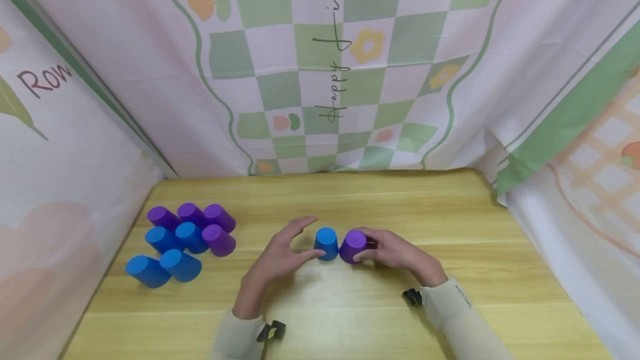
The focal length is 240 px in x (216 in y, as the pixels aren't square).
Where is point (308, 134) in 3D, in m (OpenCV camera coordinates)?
(0.000, -0.127, 0.604)

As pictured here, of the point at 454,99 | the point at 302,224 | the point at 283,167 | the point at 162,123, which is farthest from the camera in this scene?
the point at 283,167

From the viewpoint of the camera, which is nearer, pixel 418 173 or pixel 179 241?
pixel 179 241

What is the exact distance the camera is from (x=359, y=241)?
49.6cm

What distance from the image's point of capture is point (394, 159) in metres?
0.662

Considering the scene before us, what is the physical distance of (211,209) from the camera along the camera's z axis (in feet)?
1.903

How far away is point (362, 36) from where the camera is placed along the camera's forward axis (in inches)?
15.80

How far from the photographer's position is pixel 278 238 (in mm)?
449

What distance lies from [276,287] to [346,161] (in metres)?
0.415

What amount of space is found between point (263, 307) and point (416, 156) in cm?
54.9

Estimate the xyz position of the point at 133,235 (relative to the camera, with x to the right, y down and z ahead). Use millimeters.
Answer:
(-459, 162, 630)

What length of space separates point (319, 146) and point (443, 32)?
0.351 m

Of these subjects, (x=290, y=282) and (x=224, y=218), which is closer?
(x=290, y=282)

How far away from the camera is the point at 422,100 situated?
0.553m

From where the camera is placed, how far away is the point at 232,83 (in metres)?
0.484

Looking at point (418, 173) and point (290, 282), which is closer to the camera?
point (290, 282)

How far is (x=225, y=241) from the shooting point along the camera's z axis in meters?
0.564

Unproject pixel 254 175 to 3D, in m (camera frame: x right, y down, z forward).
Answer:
(-0.174, -0.018, 0.775)

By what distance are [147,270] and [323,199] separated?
0.441 meters

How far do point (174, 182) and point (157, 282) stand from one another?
0.361 meters

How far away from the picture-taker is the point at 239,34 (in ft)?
1.317

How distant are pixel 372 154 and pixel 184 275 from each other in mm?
577

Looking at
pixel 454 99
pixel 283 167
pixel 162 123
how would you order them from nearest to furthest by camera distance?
pixel 454 99 → pixel 162 123 → pixel 283 167
